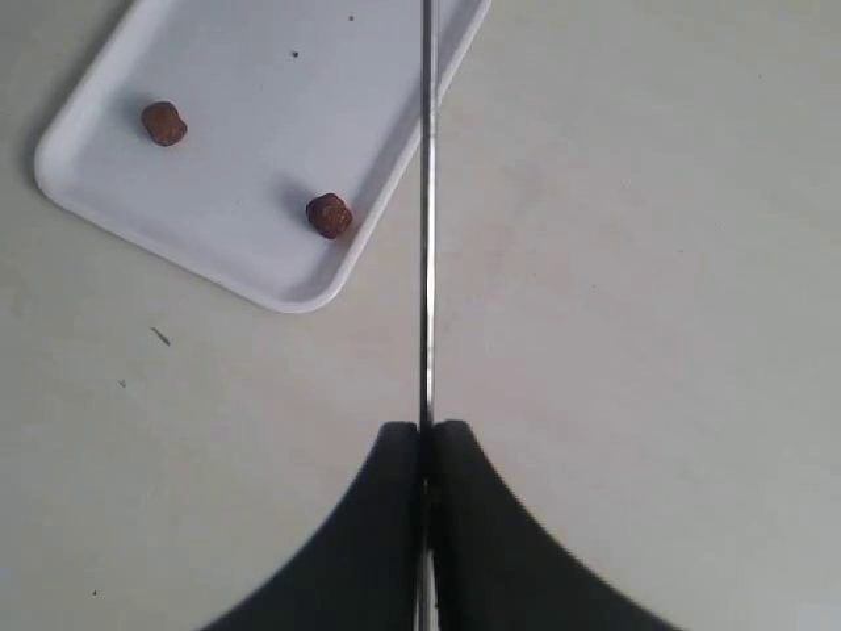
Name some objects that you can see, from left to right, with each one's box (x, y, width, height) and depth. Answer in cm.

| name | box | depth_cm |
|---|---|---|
| white plastic tray | [35, 0, 455, 313] | 39.9 |
| small brown ball | [141, 101, 47, 46] | 37.3 |
| small brown ball | [306, 193, 46, 46] | 36.1 |

